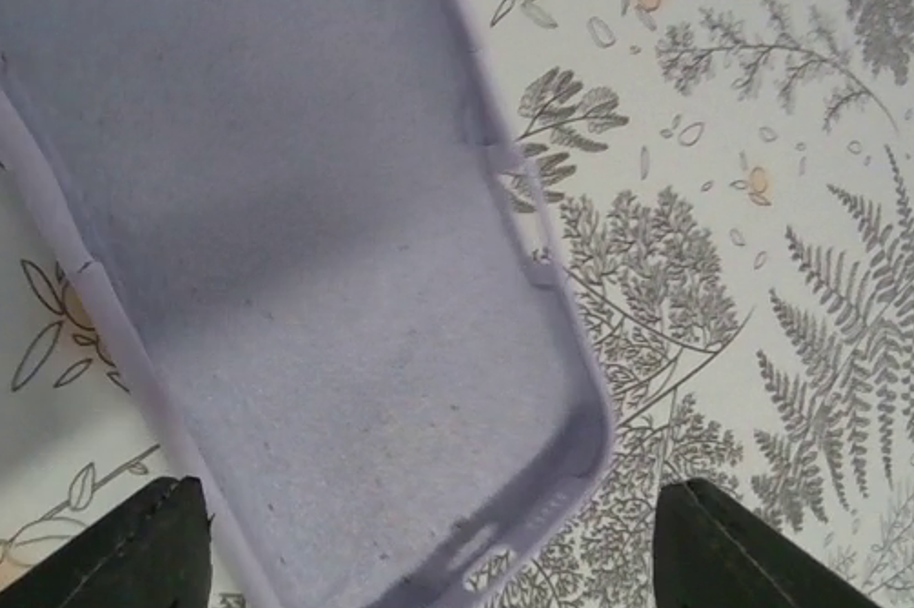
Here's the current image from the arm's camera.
Test item: indicate whether the lilac case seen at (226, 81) is located left or right of the gripper.
left
For pointing straight at the lilac case, is the needed shift up or down in the camera frame?
up
How far ahead of your fingertips is the lilac case, counting only the way the gripper faces?
~5.1 centimetres
